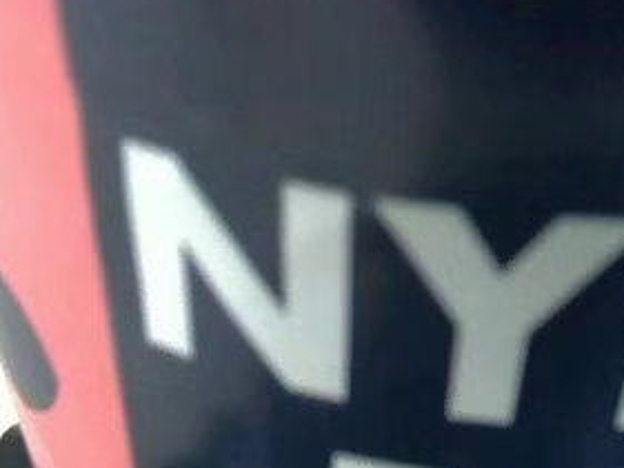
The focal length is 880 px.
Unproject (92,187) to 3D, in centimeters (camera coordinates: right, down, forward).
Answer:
(-1.1, -0.2, 4.5)

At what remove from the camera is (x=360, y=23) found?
37 mm

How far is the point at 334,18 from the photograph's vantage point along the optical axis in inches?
1.47

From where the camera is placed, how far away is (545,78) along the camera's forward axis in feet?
0.118

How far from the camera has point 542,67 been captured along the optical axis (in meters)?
0.036

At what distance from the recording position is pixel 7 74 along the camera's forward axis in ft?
0.150

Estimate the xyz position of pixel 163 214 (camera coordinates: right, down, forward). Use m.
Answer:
(-0.007, -0.001, 0.044)

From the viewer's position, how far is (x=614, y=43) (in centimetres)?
3.5

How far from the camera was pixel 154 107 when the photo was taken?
42 mm

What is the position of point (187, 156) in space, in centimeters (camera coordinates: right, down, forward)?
(-0.6, -0.4, 4.2)

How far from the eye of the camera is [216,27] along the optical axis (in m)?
0.039

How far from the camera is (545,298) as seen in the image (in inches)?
1.57
